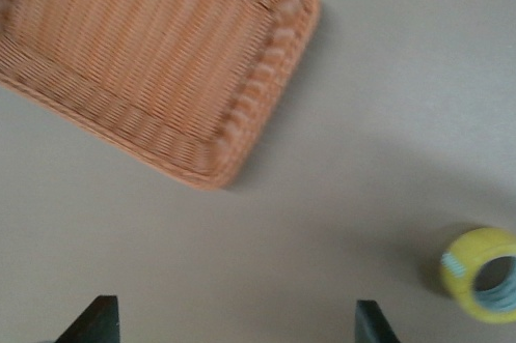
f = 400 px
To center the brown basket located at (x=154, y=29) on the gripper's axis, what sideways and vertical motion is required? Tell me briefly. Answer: You'd move 11.5 centimeters to the left and 19.6 centimeters up.
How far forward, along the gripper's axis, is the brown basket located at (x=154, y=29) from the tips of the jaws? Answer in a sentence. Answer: Measured along the approach axis, the fingertips are short of the brown basket located at (x=154, y=29) by 31.3 centimeters.
